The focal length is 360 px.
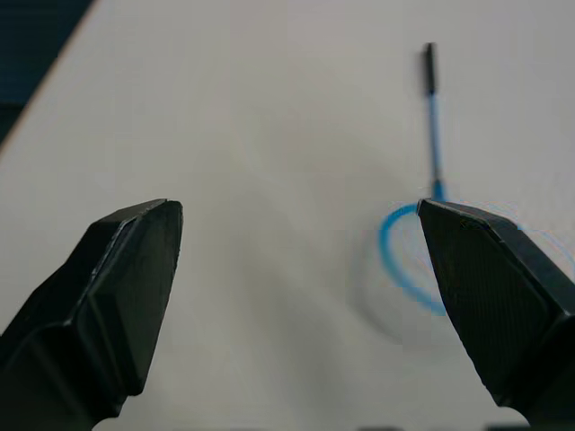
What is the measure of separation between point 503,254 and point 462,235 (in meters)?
0.01

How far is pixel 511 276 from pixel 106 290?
71 millimetres

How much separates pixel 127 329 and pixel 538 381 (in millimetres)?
74

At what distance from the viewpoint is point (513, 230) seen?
0.07 meters

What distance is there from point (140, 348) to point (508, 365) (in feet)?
0.23

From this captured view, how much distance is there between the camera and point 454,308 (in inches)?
3.32

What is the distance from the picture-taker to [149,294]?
75 mm

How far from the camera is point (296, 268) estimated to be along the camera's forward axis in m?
0.15

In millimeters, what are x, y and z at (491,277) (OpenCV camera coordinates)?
(40, 13, 67)

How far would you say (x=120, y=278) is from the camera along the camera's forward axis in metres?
0.06

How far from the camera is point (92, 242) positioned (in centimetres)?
6.5

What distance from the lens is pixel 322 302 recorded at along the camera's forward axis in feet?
0.47

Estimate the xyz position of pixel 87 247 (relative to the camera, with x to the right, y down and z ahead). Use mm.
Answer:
(-37, 6, 65)

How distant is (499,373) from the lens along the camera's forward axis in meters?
0.07

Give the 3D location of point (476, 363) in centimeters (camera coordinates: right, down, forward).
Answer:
(4.1, 3.3, 7.5)

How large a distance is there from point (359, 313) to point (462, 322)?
6.0cm

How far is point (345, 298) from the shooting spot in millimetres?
142
